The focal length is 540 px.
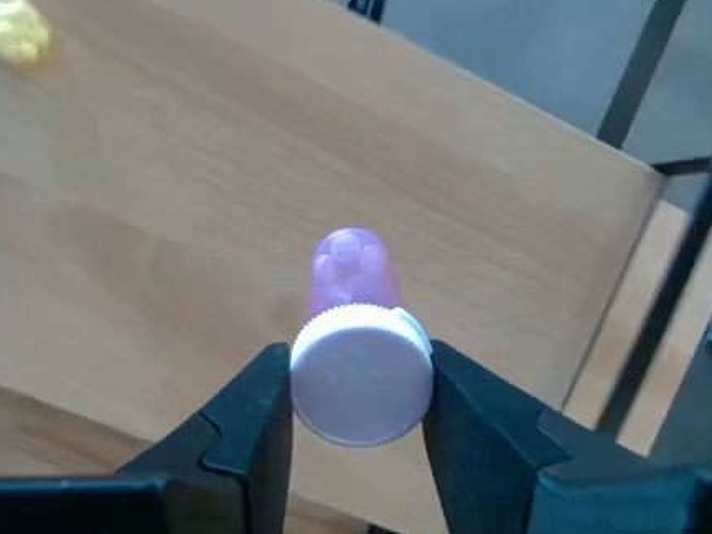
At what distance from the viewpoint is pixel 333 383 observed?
0.090m

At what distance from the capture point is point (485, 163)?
0.779 feet

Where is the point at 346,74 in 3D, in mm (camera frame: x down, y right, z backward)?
(-80, -4, -223)

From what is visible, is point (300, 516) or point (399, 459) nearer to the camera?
point (399, 459)

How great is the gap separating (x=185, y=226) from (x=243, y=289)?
0.114ft

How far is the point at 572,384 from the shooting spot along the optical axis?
254 millimetres

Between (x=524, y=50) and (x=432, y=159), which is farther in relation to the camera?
(x=524, y=50)

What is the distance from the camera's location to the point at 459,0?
1254 mm

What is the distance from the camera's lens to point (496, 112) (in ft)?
0.778

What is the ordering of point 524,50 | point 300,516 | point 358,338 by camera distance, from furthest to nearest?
1. point 524,50
2. point 300,516
3. point 358,338

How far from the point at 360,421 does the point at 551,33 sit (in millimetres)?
1414

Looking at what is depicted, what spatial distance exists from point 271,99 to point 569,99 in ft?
4.145

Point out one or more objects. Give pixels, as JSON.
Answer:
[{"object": "pink medicine bottle", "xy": [351, 276]}]

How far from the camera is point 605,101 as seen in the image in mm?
1333

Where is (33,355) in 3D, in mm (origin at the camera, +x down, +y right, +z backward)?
(36, -130, -203)

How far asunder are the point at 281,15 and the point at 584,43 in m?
1.311

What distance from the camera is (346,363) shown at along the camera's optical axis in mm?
89

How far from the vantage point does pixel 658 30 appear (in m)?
1.344
